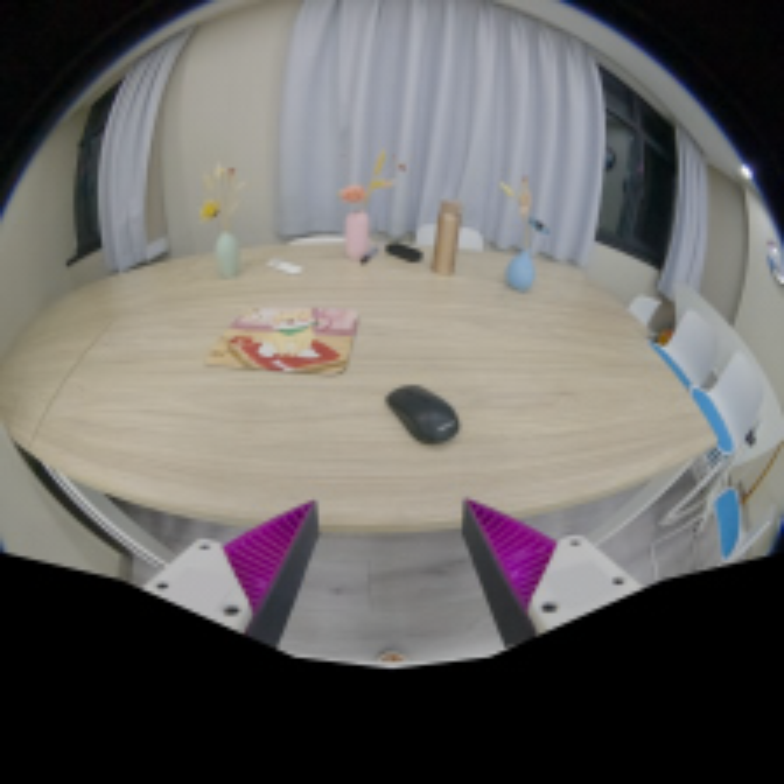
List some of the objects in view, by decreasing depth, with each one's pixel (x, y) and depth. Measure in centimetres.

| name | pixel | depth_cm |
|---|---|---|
| white chair | [467, 239] | 137.4 |
| white chair | [642, 309] | 117.9 |
| pink vase | [358, 229] | 79.1 |
| blue vase | [519, 274] | 74.8 |
| brown bottle | [449, 218] | 70.6 |
| light green vase | [225, 253] | 67.7 |
| artificial flower | [208, 208] | 58.6 |
| black computer mouse | [428, 418] | 36.8 |
| small white object | [201, 579] | 7.0 |
| small white object | [579, 579] | 6.9 |

